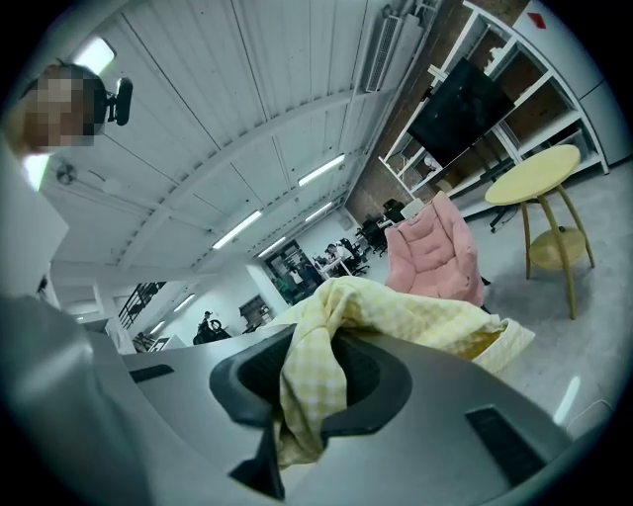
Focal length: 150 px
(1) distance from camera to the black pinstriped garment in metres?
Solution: black pinstriped garment not found
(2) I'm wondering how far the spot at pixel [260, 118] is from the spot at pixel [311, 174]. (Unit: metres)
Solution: 1.52 m
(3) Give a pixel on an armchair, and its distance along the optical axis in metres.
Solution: [436, 252], 0.98 m
